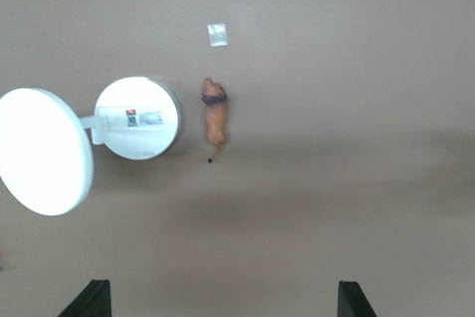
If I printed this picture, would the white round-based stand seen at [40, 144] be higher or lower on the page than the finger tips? In the picture, the white round-based stand seen at [40, 144] appears higher than the finger tips.
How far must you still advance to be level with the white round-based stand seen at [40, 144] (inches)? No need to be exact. About 7 inches, forward only.
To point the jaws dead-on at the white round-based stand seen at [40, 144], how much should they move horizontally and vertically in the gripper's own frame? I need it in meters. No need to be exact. It's 0.18 meters to the left and 0.05 meters up in the gripper's frame.
